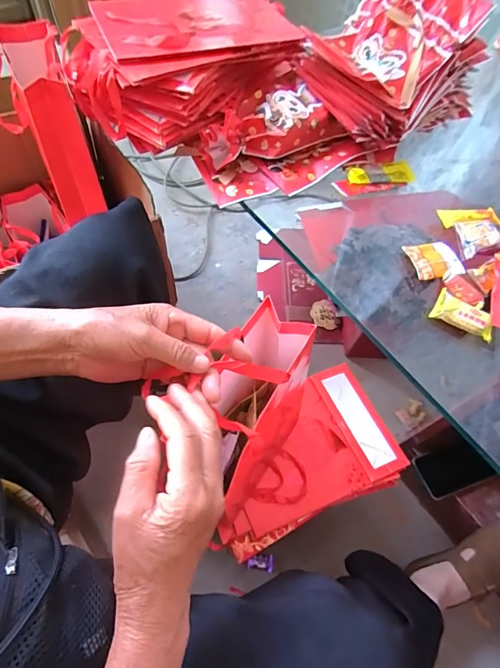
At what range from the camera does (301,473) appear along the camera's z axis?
0.58m

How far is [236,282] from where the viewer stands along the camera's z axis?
104.9 centimetres

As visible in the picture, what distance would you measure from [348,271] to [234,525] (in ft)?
1.61

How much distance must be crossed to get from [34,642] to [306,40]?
682mm

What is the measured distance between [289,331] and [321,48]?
38.1cm

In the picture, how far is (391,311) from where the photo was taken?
731 millimetres

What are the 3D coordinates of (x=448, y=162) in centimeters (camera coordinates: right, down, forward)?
(48.9, -42.4, 99.9)

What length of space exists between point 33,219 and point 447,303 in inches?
31.29

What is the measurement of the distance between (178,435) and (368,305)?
559 millimetres

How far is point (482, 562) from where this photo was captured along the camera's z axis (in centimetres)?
60.1

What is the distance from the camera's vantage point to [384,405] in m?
0.89

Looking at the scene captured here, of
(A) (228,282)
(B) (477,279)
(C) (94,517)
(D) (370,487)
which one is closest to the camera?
(B) (477,279)

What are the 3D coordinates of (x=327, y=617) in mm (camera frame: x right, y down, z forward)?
(63, 232, 309)

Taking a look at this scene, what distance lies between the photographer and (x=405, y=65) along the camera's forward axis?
0.54 meters

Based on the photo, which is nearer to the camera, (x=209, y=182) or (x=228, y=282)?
(x=209, y=182)

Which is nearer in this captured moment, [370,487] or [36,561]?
[36,561]

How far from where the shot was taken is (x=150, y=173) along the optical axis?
1.27 metres

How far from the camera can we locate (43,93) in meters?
0.51

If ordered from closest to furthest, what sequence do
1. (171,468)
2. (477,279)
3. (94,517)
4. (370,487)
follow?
(171,468), (477,279), (370,487), (94,517)

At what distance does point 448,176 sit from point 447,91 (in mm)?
523

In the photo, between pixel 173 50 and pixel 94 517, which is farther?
pixel 94 517

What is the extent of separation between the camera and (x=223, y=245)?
1105mm

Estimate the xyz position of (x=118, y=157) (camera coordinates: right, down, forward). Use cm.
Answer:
(-22.3, -29.6, 65.1)
